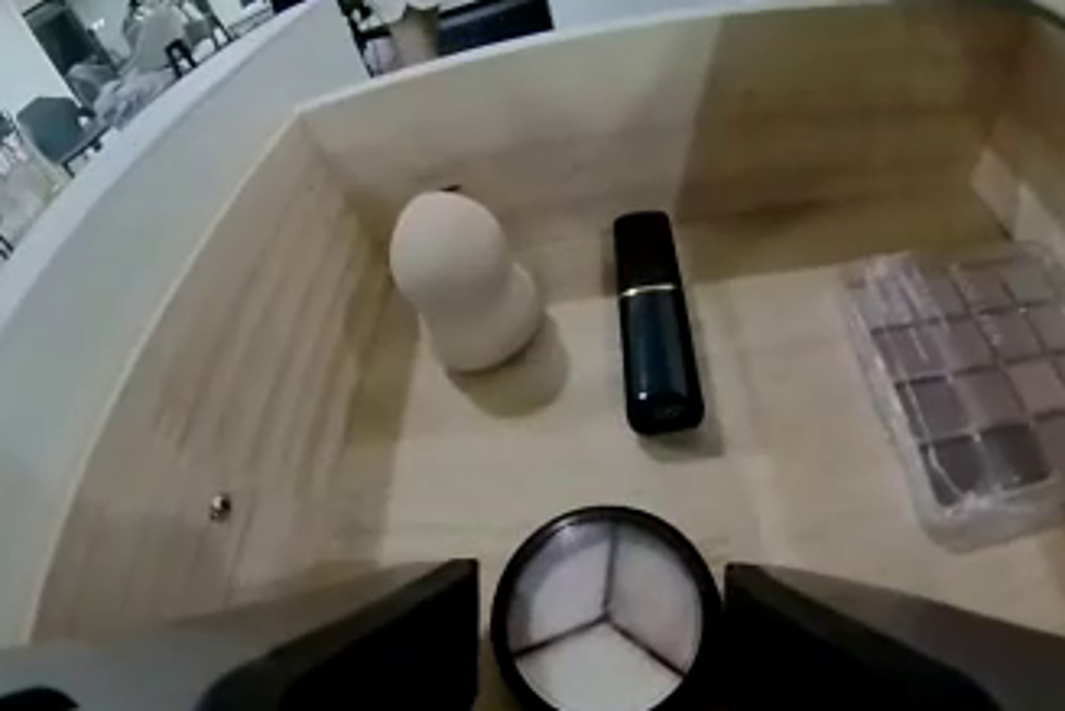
Q1. How wide do my fingers need to spread to hold the beige egg-shaped sponge? (Unit: metres)
A1. 0.032

Q2. Which one is closer to the lens, the white three-part pan or the black lipstick tube, in this image?
A2. white three-part pan

Q3. longest dimension the beige egg-shaped sponge
(Unit: metres)
A3. 0.057

Q4. How far away does the open light-wood drawer sit from the point where this was shot? (Unit: metres)
A4. 0.103

